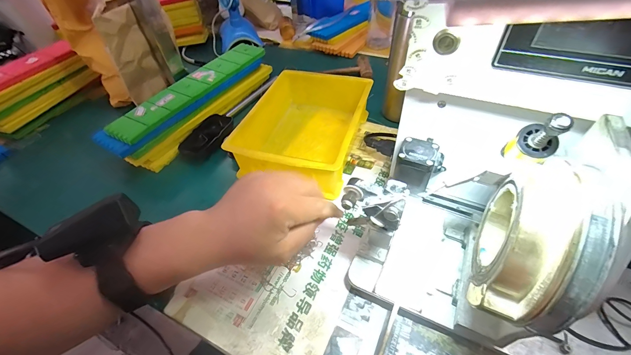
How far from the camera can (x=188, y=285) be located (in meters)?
0.348

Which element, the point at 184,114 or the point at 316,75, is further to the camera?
the point at 316,75

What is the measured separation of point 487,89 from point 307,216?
0.197 metres

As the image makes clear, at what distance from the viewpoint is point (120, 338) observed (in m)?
0.984

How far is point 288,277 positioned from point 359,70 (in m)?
0.499

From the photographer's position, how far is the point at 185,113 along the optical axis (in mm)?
497

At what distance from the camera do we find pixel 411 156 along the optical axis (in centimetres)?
32.5

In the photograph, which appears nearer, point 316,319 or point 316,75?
point 316,319

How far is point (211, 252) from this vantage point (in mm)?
256

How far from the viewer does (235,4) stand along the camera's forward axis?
718mm

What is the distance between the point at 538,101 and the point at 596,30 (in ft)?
0.203

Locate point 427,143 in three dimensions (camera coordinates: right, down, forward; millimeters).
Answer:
(133, -41, 338)

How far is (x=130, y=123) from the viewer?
459 millimetres

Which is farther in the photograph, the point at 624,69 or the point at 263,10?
the point at 263,10

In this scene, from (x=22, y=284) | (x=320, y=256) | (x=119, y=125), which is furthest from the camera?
(x=119, y=125)

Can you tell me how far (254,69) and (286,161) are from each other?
0.329m

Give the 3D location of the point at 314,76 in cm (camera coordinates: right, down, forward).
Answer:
(-0.1, -19.5, 55.0)

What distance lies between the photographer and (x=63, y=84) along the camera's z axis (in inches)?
23.84

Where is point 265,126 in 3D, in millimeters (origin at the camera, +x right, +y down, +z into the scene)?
(-87, -89, 498)

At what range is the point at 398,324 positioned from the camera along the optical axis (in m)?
0.306

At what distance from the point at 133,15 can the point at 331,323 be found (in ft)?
1.830

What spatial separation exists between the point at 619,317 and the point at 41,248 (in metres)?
0.529

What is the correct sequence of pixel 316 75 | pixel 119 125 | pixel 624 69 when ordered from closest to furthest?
pixel 624 69 → pixel 119 125 → pixel 316 75
